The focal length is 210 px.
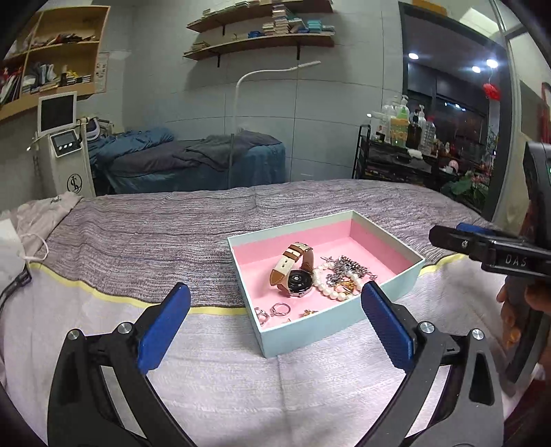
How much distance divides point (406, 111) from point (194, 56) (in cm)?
164.6

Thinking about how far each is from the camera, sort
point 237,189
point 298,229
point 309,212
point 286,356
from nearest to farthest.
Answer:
point 286,356, point 298,229, point 309,212, point 237,189

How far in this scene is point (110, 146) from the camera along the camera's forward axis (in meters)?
1.184

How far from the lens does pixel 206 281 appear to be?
26.0 cm

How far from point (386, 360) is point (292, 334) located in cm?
9.6

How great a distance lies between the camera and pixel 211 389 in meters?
0.129

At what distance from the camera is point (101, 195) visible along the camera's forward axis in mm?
1320

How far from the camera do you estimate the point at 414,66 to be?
9.028 ft

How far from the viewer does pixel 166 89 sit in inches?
63.92

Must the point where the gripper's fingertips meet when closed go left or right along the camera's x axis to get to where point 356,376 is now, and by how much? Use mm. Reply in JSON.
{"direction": "right", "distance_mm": 71}

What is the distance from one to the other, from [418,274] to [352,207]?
0.800ft

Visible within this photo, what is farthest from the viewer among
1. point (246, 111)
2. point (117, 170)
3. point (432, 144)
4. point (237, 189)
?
point (246, 111)

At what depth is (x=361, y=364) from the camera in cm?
14.8

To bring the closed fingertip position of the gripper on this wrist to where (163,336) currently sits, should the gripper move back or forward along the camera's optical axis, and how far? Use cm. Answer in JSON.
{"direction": "back", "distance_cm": 5.9}

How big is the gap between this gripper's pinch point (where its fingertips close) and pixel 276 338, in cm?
6.3

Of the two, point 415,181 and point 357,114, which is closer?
point 415,181

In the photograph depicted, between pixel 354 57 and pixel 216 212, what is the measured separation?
4.581 ft

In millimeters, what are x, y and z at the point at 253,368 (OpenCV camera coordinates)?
(-19, 128, 153)

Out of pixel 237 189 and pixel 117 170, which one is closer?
pixel 237 189

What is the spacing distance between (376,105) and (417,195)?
0.977m

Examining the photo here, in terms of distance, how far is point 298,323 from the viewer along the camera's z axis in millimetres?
151

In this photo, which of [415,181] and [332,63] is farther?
[332,63]

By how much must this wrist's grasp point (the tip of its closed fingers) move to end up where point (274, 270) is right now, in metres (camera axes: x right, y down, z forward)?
(0.000, 0.015, 0.084)

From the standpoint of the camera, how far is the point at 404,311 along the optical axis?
7.5cm

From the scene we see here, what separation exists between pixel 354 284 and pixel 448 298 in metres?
0.134

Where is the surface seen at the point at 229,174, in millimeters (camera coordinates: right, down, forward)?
(-210, -221, 958)

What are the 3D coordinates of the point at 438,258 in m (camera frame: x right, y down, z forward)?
(0.247, 0.055, 0.247)
